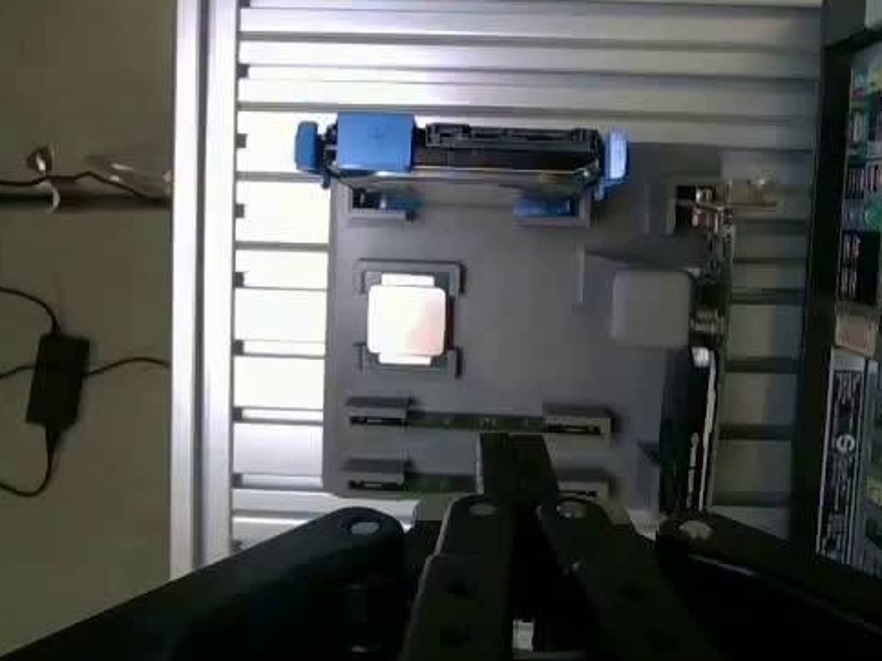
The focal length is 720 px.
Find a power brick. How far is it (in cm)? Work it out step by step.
Pixel: (55, 373)
Edges: (47, 435), (67, 335)
Span in pixels = √((67 - 47)² + (435 - 335)²) = 102 px
True span ≈ 18.5 cm
Distance from the camera = focal length × true span / span in pixels = 720 × 18.5 / 102 = 130.6 cm
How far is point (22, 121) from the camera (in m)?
1.27
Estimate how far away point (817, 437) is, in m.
0.39
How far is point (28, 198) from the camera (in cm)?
56.0
